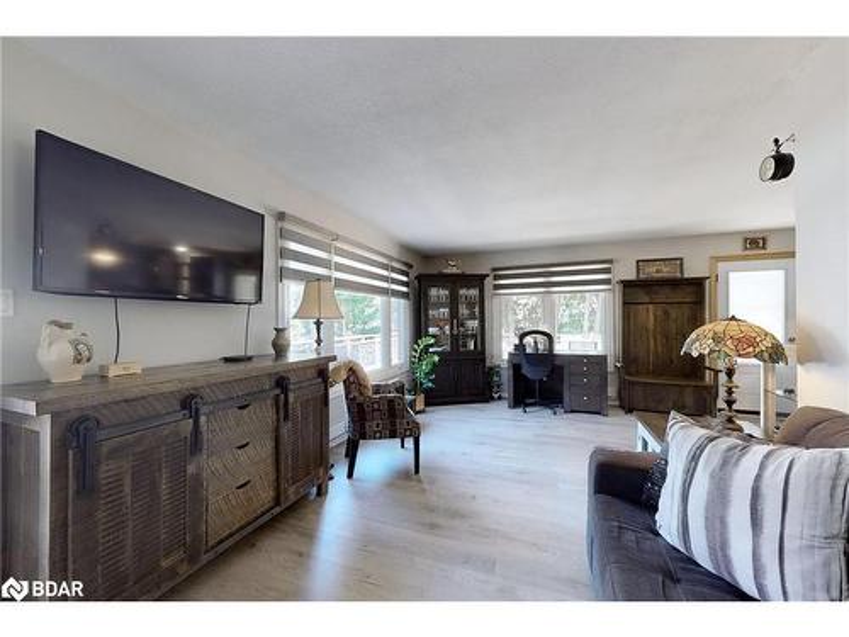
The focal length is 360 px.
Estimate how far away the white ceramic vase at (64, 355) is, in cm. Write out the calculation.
Opposite edges: (63, 320), (63, 382)
Physical size ~ 23.2 cm
Size in pixels = 382 - 320 = 62 px
Depth = focal length * physical size / size in pixels = 360 * 23.2 / 62 = 134.7 cm
